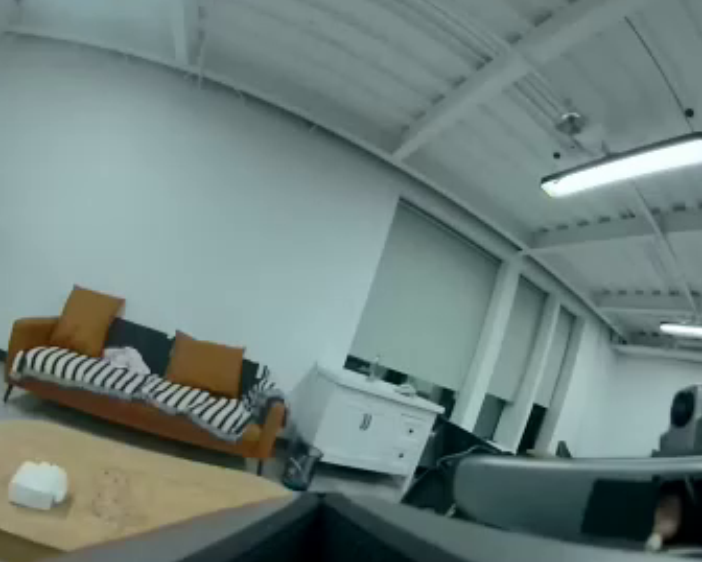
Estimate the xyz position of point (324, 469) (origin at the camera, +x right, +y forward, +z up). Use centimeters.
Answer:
(-18.8, 218.3, -146.8)

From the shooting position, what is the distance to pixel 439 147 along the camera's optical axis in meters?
2.677

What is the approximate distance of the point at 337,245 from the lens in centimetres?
269.2

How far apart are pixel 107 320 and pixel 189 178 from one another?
1221 millimetres

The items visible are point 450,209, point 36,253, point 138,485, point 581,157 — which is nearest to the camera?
point 138,485

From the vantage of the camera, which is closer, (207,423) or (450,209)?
(207,423)

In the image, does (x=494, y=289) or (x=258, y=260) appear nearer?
(x=258, y=260)

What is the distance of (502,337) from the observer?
3.374 metres

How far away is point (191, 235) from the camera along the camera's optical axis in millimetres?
2229

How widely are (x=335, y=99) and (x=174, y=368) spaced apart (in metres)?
2.414

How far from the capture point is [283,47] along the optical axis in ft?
6.914

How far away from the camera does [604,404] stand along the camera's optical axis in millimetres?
4229

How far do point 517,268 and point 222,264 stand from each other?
3126mm

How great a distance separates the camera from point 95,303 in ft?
5.836

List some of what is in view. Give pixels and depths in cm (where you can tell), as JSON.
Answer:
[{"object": "orange sofa", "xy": [151, 383], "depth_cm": 162.0}, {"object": "white box", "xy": [38, 485]}, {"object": "table", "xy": [107, 508], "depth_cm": 46.2}]

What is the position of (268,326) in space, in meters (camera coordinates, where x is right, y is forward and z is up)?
(-0.647, 2.399, -0.352)

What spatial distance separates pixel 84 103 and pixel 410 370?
12.316ft

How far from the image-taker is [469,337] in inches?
131.81
